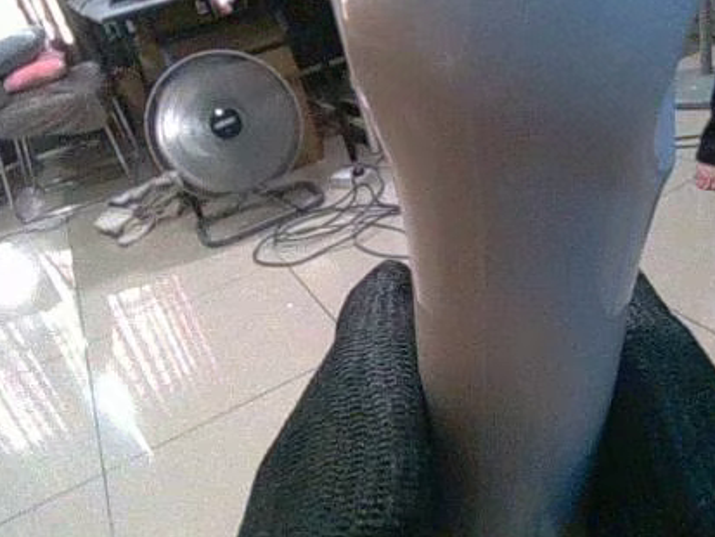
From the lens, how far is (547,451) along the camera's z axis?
65mm

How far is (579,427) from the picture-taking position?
0.210 ft

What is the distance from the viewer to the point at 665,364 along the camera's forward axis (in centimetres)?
6.5

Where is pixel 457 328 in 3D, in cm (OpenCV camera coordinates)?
(0.9, 0.5, 6.0)

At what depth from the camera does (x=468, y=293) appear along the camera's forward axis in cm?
5.8

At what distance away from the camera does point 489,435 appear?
6.5cm

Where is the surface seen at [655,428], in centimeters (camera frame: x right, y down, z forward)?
(2.6, 1.4, 6.0)

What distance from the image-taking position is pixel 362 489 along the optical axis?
0.06m

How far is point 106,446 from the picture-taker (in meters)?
1.40

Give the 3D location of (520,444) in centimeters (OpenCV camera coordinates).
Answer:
(1.5, 1.6, 6.5)

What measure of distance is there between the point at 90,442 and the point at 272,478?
58.08 inches

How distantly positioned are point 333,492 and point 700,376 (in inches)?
1.42

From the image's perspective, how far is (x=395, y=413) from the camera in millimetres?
62

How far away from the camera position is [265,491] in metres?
0.07

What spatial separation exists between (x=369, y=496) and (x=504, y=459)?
0.054ft

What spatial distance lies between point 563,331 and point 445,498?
0.086 feet
